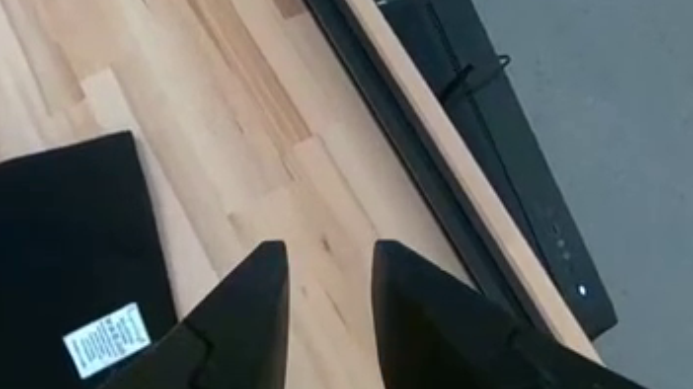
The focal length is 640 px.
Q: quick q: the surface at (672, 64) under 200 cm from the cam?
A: yes
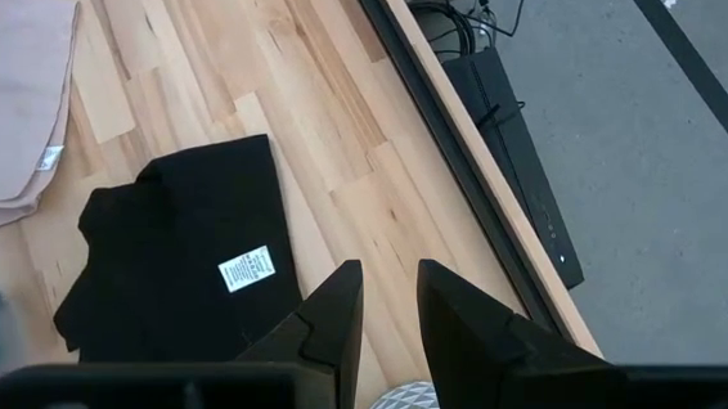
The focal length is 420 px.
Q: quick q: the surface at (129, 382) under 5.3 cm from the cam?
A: yes
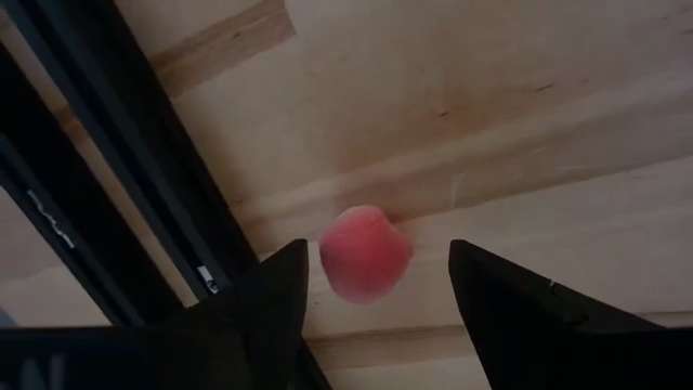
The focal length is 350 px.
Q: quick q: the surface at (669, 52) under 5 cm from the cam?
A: no
